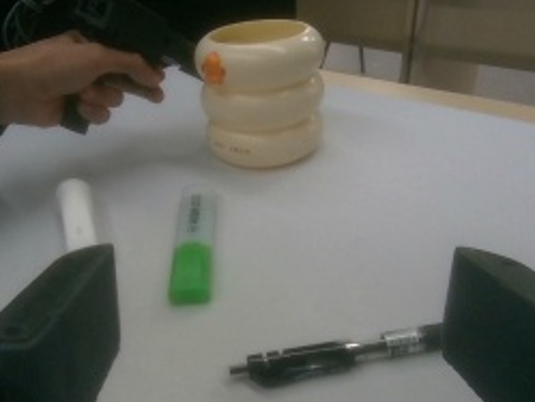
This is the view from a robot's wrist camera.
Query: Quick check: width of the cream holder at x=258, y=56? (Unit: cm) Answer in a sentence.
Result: That'd be about 9.2 centimeters.
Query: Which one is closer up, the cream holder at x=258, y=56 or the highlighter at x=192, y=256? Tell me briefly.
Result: Going with the highlighter.
